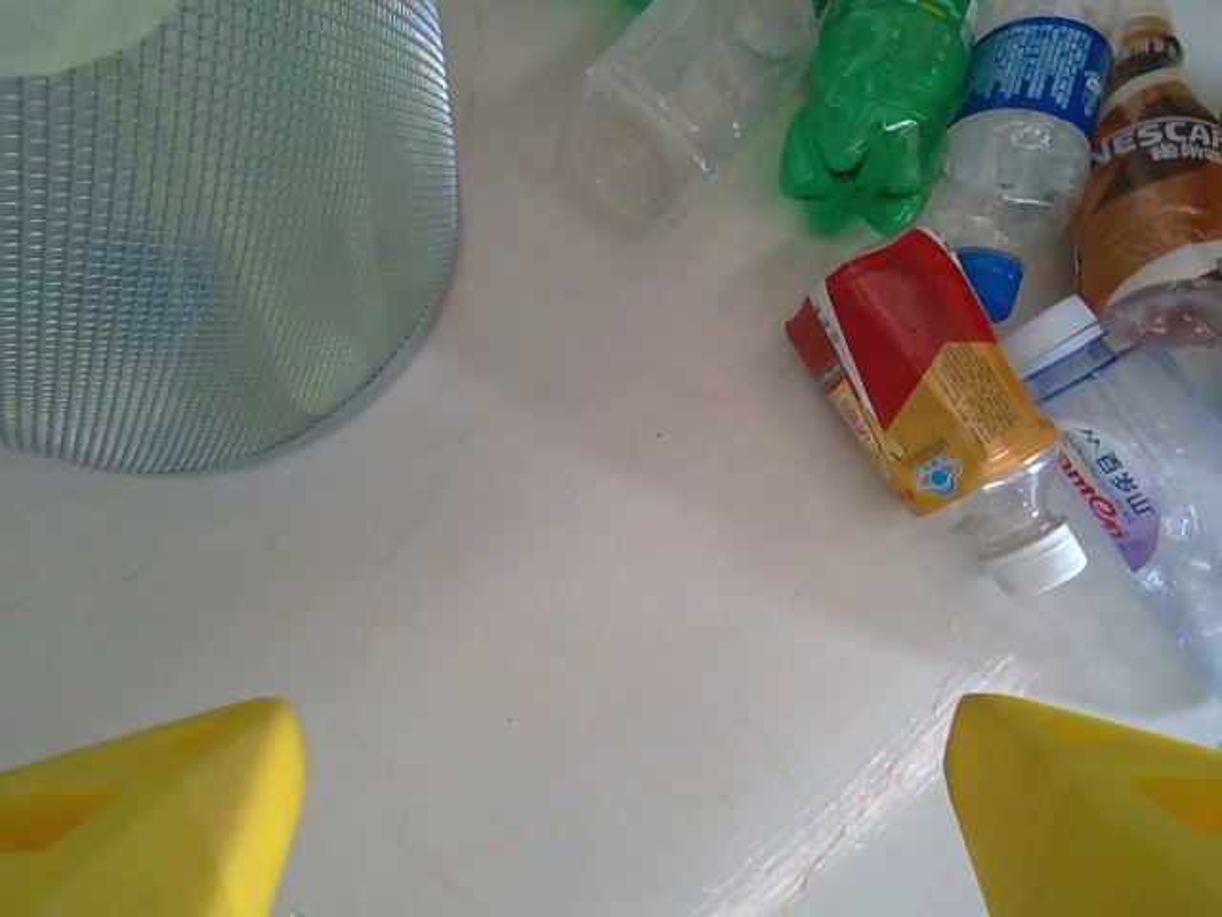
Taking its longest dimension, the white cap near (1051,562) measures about 1.1 inches.
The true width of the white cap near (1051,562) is 0.7 inches.
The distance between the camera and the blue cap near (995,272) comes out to 11.1 inches.
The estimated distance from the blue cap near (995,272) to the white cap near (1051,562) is 4.3 inches.
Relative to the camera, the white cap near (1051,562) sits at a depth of 10.1 inches.
